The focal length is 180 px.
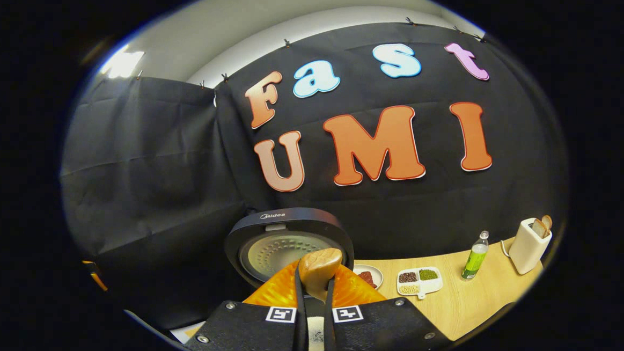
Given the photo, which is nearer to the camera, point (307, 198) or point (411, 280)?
point (411, 280)

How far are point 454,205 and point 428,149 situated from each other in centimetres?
28.0

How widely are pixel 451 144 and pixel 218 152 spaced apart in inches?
49.04

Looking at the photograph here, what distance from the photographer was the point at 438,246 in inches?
21.32

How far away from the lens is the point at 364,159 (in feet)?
2.17

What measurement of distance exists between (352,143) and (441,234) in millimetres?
595

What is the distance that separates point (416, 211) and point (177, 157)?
1.20 meters

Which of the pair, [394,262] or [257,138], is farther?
[257,138]

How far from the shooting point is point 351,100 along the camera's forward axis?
2.126ft

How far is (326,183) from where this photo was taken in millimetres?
759

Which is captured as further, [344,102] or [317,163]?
[317,163]

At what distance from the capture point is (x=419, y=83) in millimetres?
505

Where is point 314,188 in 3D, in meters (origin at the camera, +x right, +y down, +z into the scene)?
(0.013, 0.069, 0.794)

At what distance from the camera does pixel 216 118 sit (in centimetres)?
102.0

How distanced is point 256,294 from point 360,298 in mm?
65

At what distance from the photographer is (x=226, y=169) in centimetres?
101.1

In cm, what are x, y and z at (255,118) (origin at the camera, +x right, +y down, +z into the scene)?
(-32.9, -38.0, 90.8)

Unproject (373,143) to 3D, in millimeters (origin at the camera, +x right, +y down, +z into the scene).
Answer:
(241, -147, 635)

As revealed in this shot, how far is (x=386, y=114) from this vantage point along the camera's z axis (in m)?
0.59

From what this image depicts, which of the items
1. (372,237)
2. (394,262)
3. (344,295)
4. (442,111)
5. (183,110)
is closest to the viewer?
(344,295)

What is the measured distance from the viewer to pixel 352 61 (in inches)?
23.89

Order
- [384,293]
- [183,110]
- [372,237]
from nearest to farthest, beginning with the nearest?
[384,293]
[372,237]
[183,110]

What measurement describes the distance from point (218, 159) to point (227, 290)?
948 millimetres
